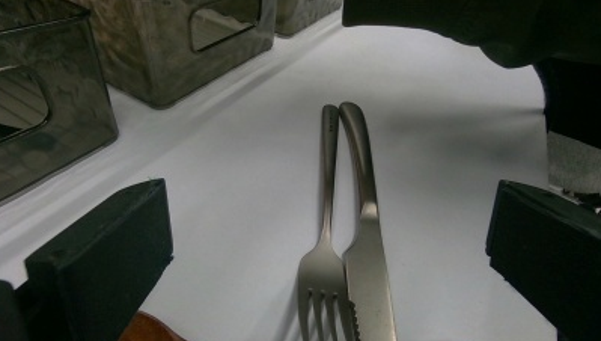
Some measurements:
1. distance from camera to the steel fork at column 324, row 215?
7.4 inches
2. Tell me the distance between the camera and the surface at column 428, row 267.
6.8 inches
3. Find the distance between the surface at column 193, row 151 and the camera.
8.3 inches
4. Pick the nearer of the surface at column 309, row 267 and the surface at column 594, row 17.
the surface at column 309, row 267
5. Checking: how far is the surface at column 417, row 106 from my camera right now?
11.4 inches
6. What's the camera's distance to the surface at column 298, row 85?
11.3 inches
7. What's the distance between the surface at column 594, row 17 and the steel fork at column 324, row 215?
7.9 inches
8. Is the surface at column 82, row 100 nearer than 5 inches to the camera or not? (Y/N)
N
